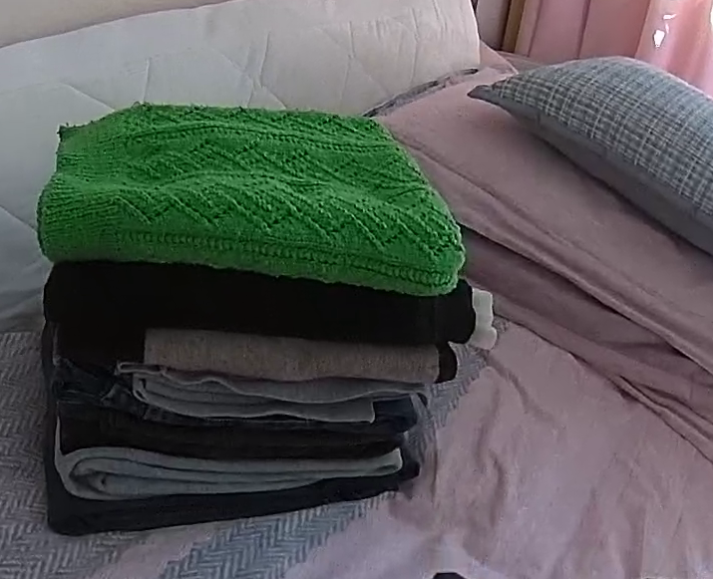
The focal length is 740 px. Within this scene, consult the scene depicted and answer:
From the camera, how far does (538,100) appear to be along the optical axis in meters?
0.897

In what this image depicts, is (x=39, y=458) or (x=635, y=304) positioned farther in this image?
(x=635, y=304)

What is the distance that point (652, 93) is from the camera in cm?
87.9

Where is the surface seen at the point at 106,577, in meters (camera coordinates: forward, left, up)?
(0.520, 0.188, -0.221)

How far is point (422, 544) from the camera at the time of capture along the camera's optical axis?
0.632 metres

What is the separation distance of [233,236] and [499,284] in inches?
19.95

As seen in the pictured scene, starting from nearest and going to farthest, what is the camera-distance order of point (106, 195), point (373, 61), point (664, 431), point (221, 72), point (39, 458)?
point (106, 195)
point (39, 458)
point (664, 431)
point (221, 72)
point (373, 61)

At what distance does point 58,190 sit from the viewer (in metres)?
0.479

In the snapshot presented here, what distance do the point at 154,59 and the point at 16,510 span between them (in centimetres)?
58.6

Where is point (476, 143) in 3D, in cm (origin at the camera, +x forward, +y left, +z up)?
(96.1, -16.0, 19.2)

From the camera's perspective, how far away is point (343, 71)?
115.7cm

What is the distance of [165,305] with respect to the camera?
50.4cm

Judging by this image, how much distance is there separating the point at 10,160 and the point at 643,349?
0.737 meters

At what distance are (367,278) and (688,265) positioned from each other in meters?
0.521

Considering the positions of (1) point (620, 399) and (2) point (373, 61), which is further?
(2) point (373, 61)

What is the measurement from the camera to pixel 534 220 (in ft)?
2.971

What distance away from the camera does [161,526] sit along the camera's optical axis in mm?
571

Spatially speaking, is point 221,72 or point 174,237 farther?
point 221,72

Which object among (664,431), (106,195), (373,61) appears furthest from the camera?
(373,61)

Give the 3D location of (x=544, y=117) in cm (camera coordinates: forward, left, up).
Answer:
(89.6, -23.9, 21.6)

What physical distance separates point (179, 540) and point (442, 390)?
33.5cm

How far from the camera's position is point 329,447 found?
0.619 meters

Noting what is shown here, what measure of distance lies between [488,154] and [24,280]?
58.6cm
